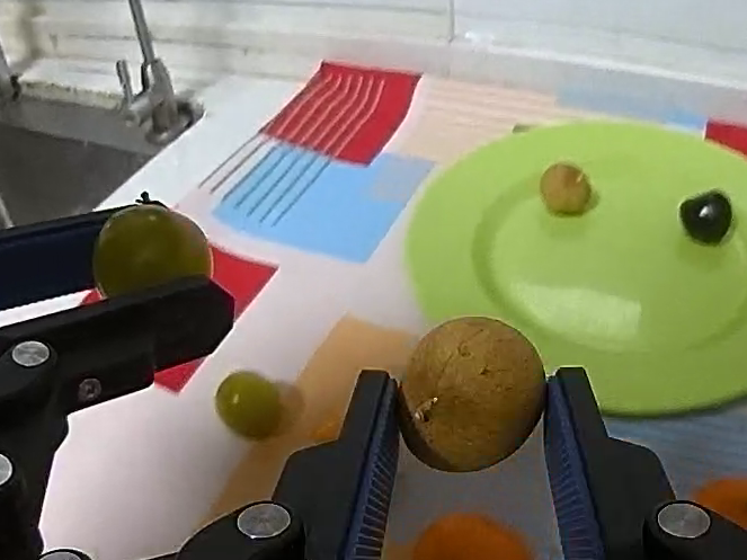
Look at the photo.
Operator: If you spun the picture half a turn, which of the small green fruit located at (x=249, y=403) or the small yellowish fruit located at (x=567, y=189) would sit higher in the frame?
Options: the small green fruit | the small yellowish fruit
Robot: the small green fruit
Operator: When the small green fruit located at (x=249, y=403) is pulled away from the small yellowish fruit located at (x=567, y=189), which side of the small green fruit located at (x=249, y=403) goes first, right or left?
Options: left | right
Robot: left
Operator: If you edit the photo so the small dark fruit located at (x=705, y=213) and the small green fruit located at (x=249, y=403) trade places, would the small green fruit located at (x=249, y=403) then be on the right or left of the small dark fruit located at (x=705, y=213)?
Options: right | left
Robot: right
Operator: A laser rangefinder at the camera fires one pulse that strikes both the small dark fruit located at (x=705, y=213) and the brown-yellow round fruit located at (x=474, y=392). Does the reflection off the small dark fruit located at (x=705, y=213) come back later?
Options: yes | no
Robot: yes
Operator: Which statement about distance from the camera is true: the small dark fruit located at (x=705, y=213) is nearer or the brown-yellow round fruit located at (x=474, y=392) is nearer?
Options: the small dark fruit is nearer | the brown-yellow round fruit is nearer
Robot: the brown-yellow round fruit is nearer
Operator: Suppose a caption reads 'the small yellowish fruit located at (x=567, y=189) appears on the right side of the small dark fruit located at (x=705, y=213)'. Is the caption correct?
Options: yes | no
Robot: no
